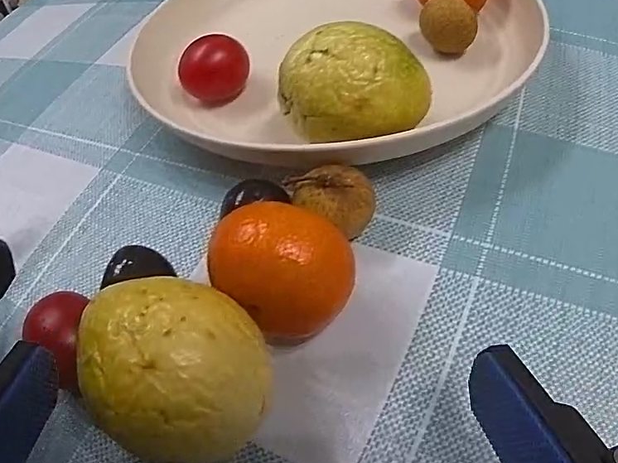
Query: With the camera turning leftward, would whatever is at the centre of the current view leave the shot earlier or later than the red tomato located at 213,65? Return JSON.
Result: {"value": "earlier"}
Query: Measuring x from the photo's centre, increasing to the right, is the red tomato located at 213,65's horizontal error positive or negative? Return JSON.
Result: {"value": "negative"}
Query: In standard image coordinates, where y grows downward, which of the orange located at 277,260 or the red tomato located at 213,65 has the smaller y value? Return JSON.
Result: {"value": "the red tomato"}
